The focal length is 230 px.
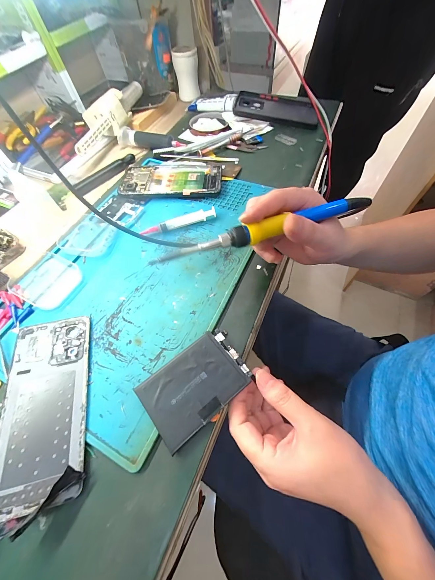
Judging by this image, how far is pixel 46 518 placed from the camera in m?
0.173

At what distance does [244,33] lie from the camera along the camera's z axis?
3.125 ft

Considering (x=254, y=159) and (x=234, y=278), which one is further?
(x=254, y=159)

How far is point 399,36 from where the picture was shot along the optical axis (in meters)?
0.514

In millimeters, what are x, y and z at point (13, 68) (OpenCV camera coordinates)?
(-365, -397, 411)

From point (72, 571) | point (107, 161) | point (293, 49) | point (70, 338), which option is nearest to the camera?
point (72, 571)

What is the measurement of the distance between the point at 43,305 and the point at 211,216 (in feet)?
0.772

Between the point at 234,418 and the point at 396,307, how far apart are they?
136.2cm

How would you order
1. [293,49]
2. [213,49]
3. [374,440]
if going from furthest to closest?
[293,49] > [213,49] > [374,440]

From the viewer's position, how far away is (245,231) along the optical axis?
0.202m

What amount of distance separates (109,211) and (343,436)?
38.4 cm

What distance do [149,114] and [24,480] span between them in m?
0.599

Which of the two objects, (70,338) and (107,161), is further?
(107,161)

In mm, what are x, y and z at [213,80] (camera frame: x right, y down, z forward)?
(-11, -510, 558)

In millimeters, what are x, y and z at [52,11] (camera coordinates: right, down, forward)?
(-295, -499, 410)

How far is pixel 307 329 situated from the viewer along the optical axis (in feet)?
1.591

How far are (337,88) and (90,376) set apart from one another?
100.5 cm

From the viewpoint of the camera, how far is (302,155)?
0.395m

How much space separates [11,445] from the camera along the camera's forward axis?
0.191 meters

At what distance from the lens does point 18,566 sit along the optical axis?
0.161 metres

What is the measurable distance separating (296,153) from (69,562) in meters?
0.548

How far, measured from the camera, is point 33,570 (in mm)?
161

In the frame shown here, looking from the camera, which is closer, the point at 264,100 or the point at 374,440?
the point at 374,440
